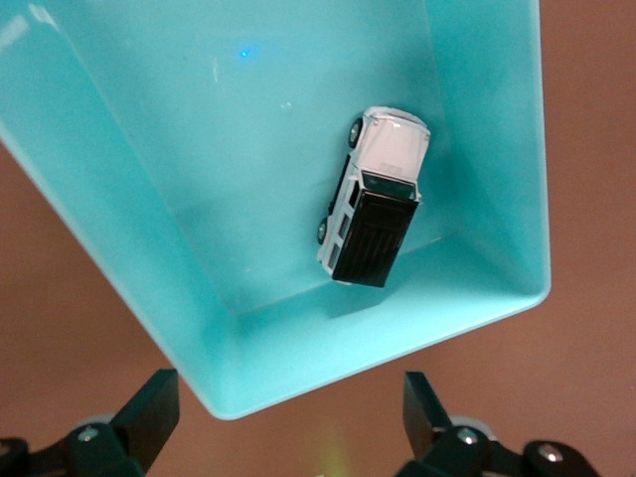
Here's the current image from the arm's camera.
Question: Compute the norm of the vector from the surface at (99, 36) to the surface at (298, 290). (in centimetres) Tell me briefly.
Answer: 23.2 centimetres

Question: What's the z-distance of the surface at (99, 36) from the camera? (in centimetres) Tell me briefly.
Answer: About 23.3 centimetres from the camera.

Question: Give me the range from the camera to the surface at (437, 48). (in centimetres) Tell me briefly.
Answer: Its depth is about 26.1 centimetres.

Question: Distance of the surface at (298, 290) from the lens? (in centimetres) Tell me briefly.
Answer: Estimated at 34.2 centimetres.

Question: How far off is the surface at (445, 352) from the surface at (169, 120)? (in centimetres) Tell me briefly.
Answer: It's about 34.6 centimetres.

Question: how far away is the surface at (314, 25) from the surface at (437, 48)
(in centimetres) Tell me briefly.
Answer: Roughly 8.6 centimetres.

